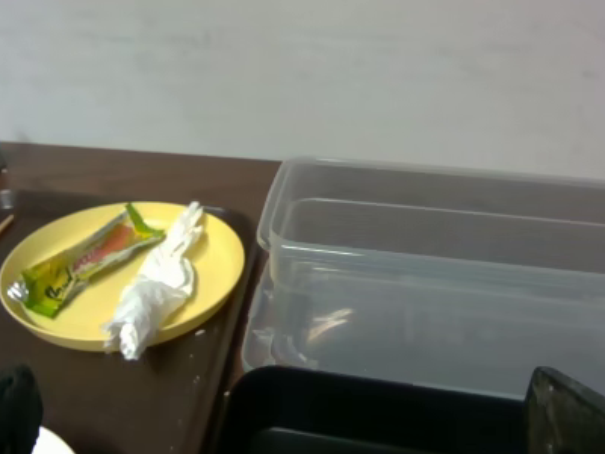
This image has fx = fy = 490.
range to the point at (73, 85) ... 57.9 centimeters
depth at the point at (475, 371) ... 31.4 centimeters
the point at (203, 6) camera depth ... 53.0 centimeters
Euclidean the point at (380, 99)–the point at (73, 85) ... 36.7 centimeters
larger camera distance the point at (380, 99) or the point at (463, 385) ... the point at (380, 99)
